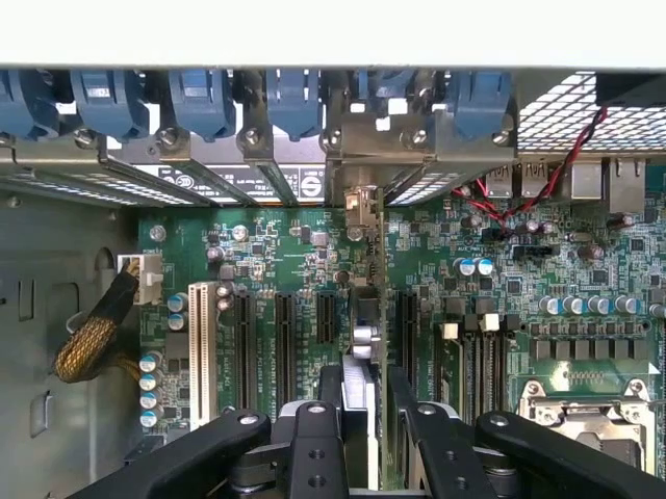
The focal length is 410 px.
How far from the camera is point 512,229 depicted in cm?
19.5

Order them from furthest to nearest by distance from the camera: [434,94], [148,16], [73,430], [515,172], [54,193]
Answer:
[515,172], [73,430], [54,193], [434,94], [148,16]

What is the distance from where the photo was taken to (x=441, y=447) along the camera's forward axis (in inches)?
3.61

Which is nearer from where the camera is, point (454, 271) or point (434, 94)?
point (434, 94)

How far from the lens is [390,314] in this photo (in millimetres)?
206

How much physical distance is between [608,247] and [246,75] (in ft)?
0.680

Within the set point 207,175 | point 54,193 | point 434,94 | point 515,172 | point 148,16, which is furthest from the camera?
point 515,172

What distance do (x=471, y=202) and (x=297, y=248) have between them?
0.087 m

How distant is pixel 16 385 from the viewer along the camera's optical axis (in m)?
0.137

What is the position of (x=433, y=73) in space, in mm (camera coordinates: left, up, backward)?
(-22, 40, -91)

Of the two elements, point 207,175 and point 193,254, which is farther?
point 193,254

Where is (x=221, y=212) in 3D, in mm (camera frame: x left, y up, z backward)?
(56, 21, -206)

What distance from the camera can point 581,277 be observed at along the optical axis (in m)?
0.213

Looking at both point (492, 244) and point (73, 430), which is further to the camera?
point (492, 244)

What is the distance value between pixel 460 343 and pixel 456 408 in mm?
34

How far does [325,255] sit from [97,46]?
0.154 metres

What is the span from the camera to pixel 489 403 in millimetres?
211

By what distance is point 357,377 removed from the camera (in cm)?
15.0

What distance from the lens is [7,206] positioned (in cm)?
13.2

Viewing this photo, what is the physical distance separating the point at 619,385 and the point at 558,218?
9.4 centimetres

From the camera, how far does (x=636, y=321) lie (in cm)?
21.4

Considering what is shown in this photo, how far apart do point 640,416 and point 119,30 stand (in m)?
0.269

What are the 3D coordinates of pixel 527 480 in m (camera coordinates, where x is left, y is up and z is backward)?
(-0.046, -0.054, -0.097)
